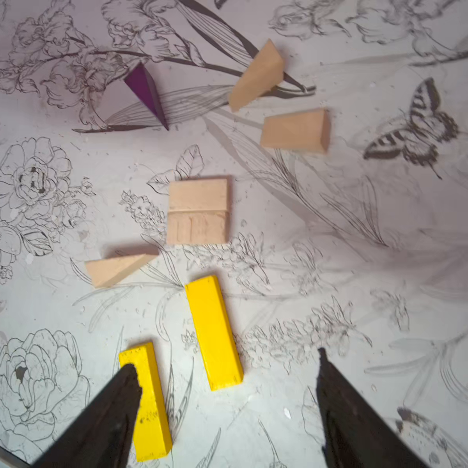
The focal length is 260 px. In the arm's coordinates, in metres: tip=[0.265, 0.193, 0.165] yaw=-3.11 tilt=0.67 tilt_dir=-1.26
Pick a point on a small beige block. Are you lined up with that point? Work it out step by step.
Small beige block: pixel (262, 77)
Spot straight below the gripper: (262, 317)
Gap right in the picture ~ 0.005 m
Gap up in the picture ~ 0.210 m
Picture right, in the arm's axes = (cos(yaw), sin(yaw)) = (cos(-3.11), sin(-3.11)) = (-1.000, -0.032)
Picture up, in the arm's axes = (-sin(yaw), cos(yaw)) = (0.032, -1.000)
Move = gap right * picture right + gap up * picture up = 0.005 * (-1.000, -0.032) + 0.210 * (0.032, -1.000) = (0.002, -0.210) m
Goal = tip + move = (0.265, 0.193) + (0.002, -0.210) = (0.267, -0.017) m
Length of the move = sqrt(0.002**2 + (-0.210)**2) = 0.210 m
Lined up (within 0.02 m)? 0.210 >= 0.02, so no
